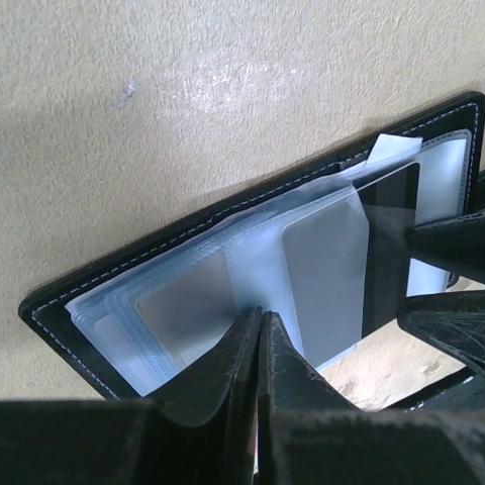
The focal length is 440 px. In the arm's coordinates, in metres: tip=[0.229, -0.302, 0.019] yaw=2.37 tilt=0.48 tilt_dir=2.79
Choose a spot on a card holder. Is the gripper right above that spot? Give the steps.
Card holder: pixel (458, 116)
Going straight down, the gripper lands at: (245, 291)
Offset right in the image ~ 0.076 m
Offset up in the image ~ 0.056 m
Image right, in the arm's axes = (cos(yaw), sin(yaw)) = (cos(2.37), sin(2.37)) = (-0.717, 0.697)
Image up, in the arm's axes = (-sin(yaw), cos(yaw)) = (-0.697, -0.717)
Move = offset right * image right + offset up * image up = 0.076 * (-0.717, 0.697) + 0.056 * (-0.697, -0.717) = (-0.094, 0.013) m
New position = tip + move = (0.229, -0.302) + (-0.094, 0.013) = (0.135, -0.289) m
Length of the move = sqrt((-0.094)**2 + 0.013**2) = 0.095 m
Lined up (within 0.02 m)? 0.095 >= 0.02, so no
